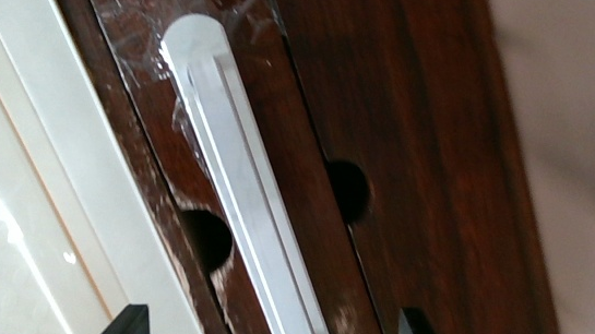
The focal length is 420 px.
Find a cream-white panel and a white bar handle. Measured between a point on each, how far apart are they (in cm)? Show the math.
Cream-white panel: at (25, 215), depth ≈ 21.0 cm
White bar handle: at (248, 215), depth ≈ 21.8 cm
Gap across the image ≈ 11.0 cm
Depth gap = 21.8 - 21.0 = 0.8 cm
Straight-line distance = √(gap across the image² + depth gap²) = √(11.0² + 0.8²) = 11.0 cm
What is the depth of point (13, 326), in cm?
22.2
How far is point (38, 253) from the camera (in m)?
0.215
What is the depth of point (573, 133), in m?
0.214
